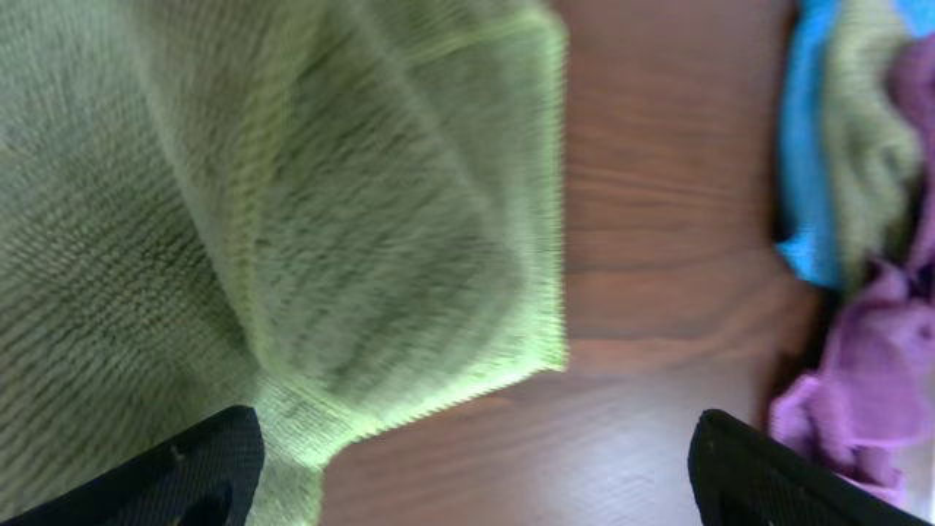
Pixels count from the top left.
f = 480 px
> Hey, if I nudge the gripper 11 cm forward, are the fingertips going to end up short of the lime-green cloth near (871, 143)?
A: No
B: Yes
B
> On the screen, to get to the purple cloth near (852, 414), which vertical direction does the blue cloth near (810, 247) need to take?
A: down
B: up
A
> In image coordinates, is the end effector's position left of the lime-green cloth near (871, 143)?
A: No
B: Yes
B
> vertically in the picture, does the purple cloth near (852, 414) go down or up to reach the lime-green cloth near (871, 143)?
A: up
B: down
A
> For alignment with the gripper, which side of the frame should the blue cloth near (810, 247) be shifted toward?
A: right
B: left
B
> Hey, is the purple cloth near (852, 414) off to the left of your fingertips?
A: No
B: Yes
A
